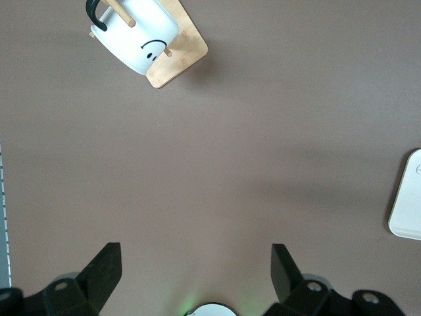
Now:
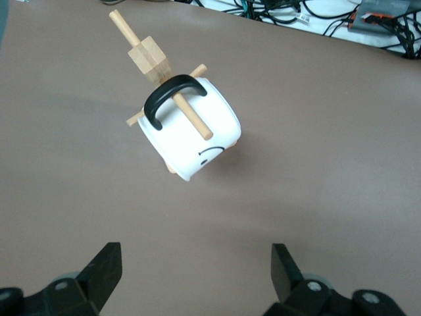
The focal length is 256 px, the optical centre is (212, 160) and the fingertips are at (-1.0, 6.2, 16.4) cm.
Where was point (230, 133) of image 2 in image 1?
[164, 25]
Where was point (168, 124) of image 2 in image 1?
[112, 25]
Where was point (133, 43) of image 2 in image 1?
out of view
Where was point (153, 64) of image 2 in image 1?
out of view
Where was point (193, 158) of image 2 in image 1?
[138, 52]
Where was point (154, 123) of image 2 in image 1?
[98, 25]
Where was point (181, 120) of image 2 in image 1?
[120, 19]
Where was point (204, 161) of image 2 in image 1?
[149, 55]
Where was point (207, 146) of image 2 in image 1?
[146, 39]
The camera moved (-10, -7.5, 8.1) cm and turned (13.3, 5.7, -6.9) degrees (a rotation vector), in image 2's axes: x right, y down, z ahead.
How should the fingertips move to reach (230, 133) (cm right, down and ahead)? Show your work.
Match in image 1: (164, 25)
Lens distortion: small
With the camera's turn undone = (164, 25) rotated by (-13.3, -5.7, 6.9) degrees = (155, 86)
Disparity in x = 155 − 230 = -75 px
Pixels from centre = 155 − 212 = -57 px
Depth = (focal length × move right − pixels from centre × move ahead) / disparity = (256 × (-10) − (-57) × 8.1) / (-75) = (-2560 − (-461.7)) / (-75) = -2098.3 / (-75) = 28.0 cm
Right of the camera = (x − centre x) × depth / focal length = (230 − 212) × 28.0 / 256 = 2.0 cm
Down from the camera = (y − centre y) × depth / focal length = (133 − 160) × 28.0 / 256 = -3.0 cm
From the fingertips = (right, down, depth) − fingertips = (2.0, -3.0, 28.0) − (-1.0, 6.2, 16.4) = (3.0, -9.2, 11.6) cm
If I closed now, would that point be between the fingertips? no
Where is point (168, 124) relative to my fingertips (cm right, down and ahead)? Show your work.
Match in image 1: (112, 25)
Lens distortion: small
With the camera's turn undone = (112, 25) rotated by (-13.3, -5.7, 6.9) degrees = (105, 79)
Disparity in x = 105 − 168 = -63 px
Pixels from centre = 105 − 212 = -107 px
Depth = (focal length × move right − pixels from centre × move ahead) / disparity = (256 × (-10) − (-107) × 8.1) / (-63) = (-2560 − (-866.7)) / (-63) = -1693.3 / (-63) = 26.9 cm
Right of the camera = (x − centre x) × depth / focal length = (168 − 212) × 26.9 / 256 = -4.6 cm
Down from the camera = (y − centre y) × depth / focal length = (124 − 160) × 26.9 / 256 = -3.8 cm
From the fingertips = (right, down, depth) − fingertips = (-4.6, -3.8, 26.9) − (-1.0, 6.2, 16.4) = (-3.6, -10.0, 10.5) cm
If I closed now, would that point be between the fingertips? no
